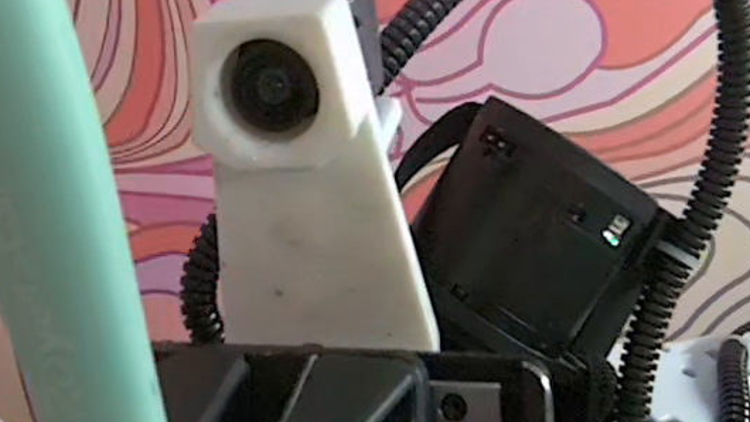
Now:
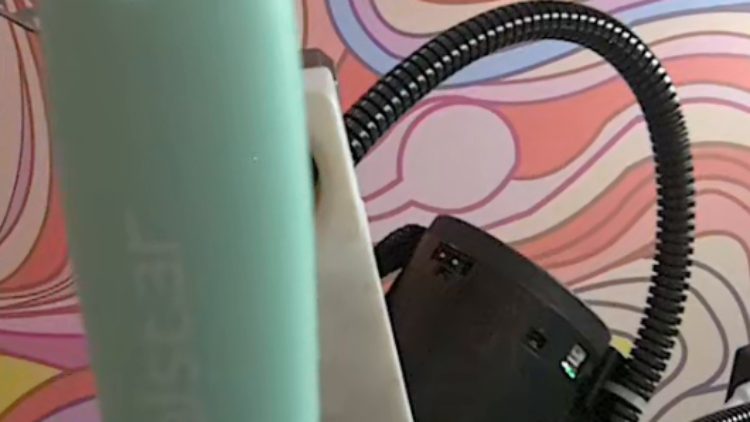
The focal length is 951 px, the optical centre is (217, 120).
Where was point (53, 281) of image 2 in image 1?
[138, 139]
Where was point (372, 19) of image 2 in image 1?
out of view
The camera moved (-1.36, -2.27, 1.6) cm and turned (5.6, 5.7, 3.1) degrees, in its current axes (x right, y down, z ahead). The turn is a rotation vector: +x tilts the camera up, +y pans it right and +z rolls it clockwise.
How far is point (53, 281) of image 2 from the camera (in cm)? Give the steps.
Same point in image 1: (138, 139)
Lens distortion: small, but non-square pixels can throw off triangulation
Depth by eye ≈ 80.5 cm
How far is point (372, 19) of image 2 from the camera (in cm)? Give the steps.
Same point in image 1: out of view, so can't triangulate
Depth by eye ≈ 78.3 cm
